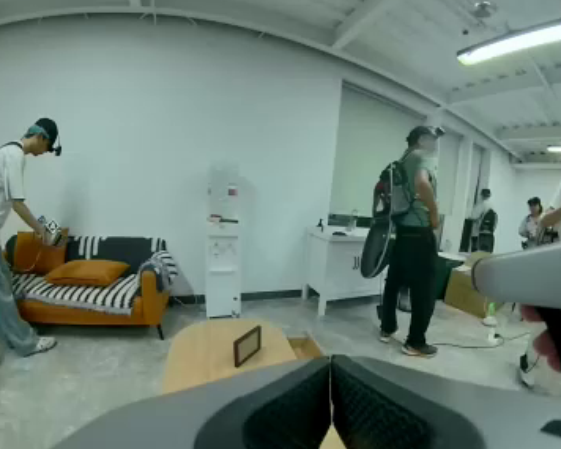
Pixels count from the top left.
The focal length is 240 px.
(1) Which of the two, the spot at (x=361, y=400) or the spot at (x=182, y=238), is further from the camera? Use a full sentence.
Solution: Between the spot at (x=361, y=400) and the spot at (x=182, y=238), the more distant from the lens is the spot at (x=182, y=238).
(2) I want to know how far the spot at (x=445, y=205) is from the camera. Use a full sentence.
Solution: The spot at (x=445, y=205) appears at a camera distance of 11.4 ft.
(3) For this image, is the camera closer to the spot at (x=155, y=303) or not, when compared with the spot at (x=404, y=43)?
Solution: Yep.
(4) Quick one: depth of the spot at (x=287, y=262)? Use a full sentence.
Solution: The z-distance from the camera to the spot at (x=287, y=262) is 8.2 ft.
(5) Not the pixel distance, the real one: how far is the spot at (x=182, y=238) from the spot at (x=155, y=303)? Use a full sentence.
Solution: Taking depth into account, the spot at (x=182, y=238) and the spot at (x=155, y=303) are 2.4 ft apart.
